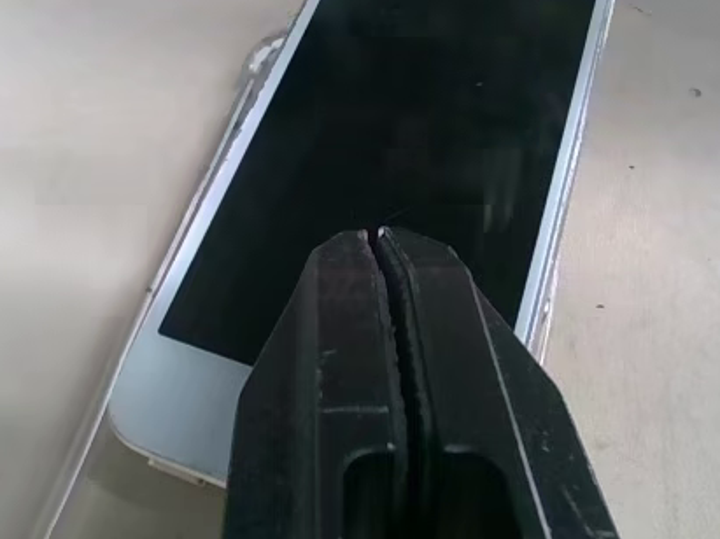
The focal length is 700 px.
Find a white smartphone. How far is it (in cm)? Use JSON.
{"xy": [417, 105], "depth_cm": 12.3}
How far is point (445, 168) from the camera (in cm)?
11.7
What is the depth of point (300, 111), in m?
0.123
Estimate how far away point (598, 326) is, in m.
0.119
